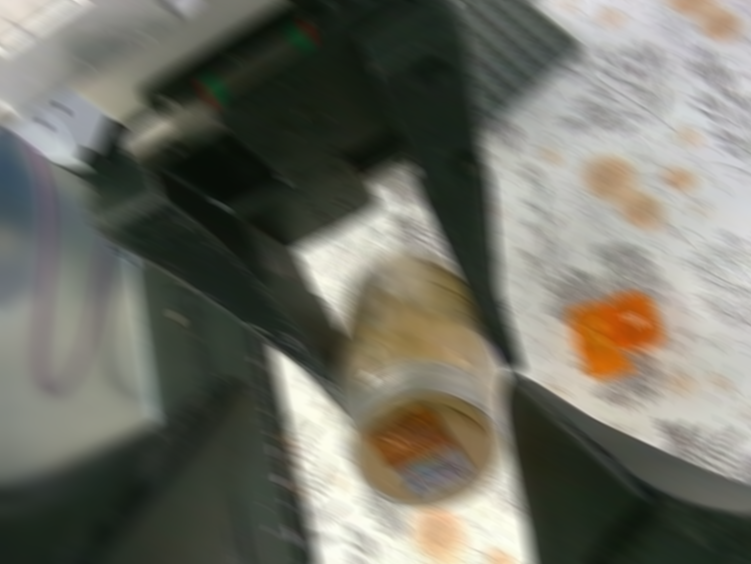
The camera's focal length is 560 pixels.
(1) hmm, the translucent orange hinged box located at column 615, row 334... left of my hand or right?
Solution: Right
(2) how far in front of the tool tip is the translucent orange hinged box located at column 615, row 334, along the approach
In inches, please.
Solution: Approx. 7.1 inches
